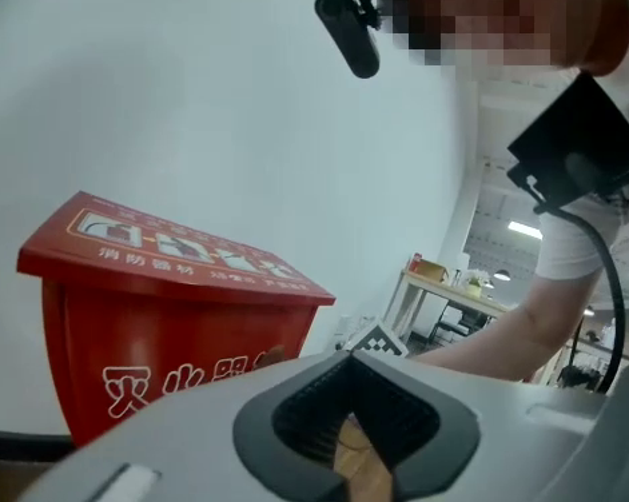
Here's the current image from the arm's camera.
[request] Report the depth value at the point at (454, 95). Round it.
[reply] About 94 cm from the camera.
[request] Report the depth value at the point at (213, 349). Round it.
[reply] About 20 cm from the camera.
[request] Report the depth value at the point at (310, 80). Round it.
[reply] About 38 cm from the camera.
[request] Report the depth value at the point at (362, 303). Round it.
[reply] About 93 cm from the camera.
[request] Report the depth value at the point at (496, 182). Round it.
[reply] About 200 cm from the camera.
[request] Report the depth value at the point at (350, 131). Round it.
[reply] About 51 cm from the camera.
